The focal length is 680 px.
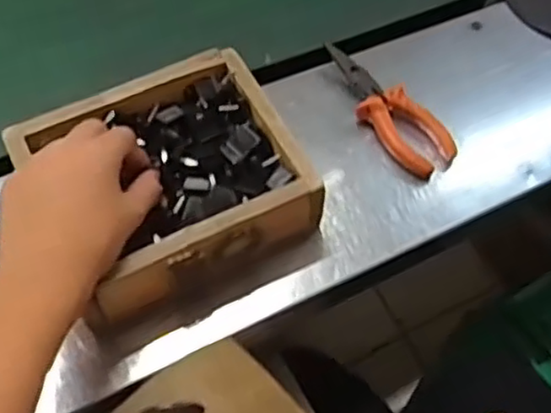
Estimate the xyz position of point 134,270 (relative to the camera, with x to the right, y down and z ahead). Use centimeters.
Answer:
(-8.7, 3.9, 43.7)

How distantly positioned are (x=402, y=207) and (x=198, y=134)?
0.170 m

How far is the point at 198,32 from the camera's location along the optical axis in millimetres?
742

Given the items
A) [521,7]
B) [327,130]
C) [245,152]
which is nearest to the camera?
[245,152]

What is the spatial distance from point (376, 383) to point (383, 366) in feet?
0.124

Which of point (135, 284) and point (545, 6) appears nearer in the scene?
point (135, 284)

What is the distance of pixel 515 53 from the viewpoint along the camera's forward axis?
0.616 m

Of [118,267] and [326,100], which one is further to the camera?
[326,100]

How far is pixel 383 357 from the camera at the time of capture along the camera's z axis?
4.496ft

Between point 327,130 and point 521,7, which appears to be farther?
point 521,7

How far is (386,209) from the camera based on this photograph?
532 mm

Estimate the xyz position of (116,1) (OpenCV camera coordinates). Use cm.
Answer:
(-17.2, -22.5, 73.9)

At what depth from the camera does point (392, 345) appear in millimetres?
1363

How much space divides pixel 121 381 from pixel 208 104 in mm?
240

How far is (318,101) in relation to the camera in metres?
0.606

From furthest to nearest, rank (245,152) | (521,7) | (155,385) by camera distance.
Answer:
(521,7) > (245,152) > (155,385)

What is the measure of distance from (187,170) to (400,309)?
3.187ft

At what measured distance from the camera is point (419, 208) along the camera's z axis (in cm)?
53.7

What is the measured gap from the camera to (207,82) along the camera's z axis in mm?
530

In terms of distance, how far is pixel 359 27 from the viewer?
2.518 ft

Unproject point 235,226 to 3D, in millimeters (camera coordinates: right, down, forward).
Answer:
(-26, 13, 452)

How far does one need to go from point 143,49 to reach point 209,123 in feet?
0.846

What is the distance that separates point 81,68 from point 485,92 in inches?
16.52
